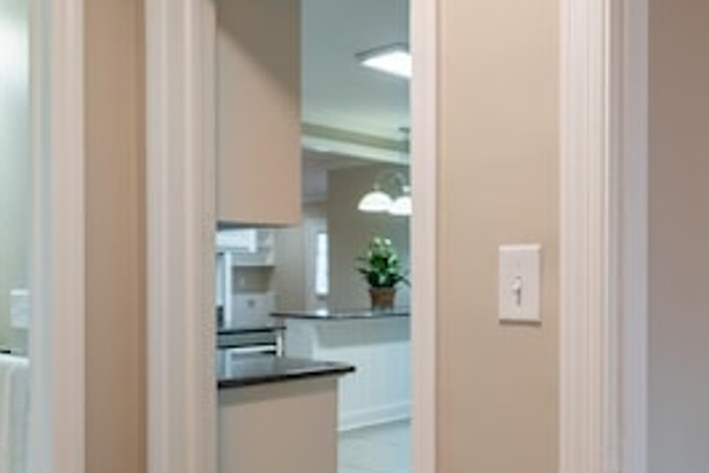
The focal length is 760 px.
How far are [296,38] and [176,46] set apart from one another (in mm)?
509

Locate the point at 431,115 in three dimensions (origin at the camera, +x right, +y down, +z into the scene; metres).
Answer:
(0.14, -0.22, 1.38)

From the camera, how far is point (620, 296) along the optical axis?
116 cm

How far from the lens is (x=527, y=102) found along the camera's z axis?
1.25m

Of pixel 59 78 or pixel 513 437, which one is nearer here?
pixel 513 437

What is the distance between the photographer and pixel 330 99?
6401mm

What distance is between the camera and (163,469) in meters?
1.99

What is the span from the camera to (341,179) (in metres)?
9.94

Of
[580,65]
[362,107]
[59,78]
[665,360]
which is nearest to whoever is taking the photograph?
[580,65]

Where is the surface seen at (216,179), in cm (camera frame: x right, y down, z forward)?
(-37, -15, 214)

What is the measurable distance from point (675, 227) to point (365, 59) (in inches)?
148

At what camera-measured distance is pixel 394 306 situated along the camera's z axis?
7.09 meters

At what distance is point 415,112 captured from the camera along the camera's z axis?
1.41 metres

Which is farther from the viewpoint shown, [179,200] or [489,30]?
[179,200]

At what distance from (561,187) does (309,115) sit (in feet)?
19.3

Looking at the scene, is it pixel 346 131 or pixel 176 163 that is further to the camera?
pixel 346 131

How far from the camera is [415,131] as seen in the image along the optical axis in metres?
1.41

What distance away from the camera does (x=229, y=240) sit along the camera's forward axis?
870cm

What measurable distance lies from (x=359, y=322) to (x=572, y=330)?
17.1 ft

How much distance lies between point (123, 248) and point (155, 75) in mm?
456

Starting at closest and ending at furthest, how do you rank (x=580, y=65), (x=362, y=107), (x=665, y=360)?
(x=580, y=65)
(x=665, y=360)
(x=362, y=107)

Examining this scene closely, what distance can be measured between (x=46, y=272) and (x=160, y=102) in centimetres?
52

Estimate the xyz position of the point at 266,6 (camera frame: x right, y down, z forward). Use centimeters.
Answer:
(-25, -68, 235)
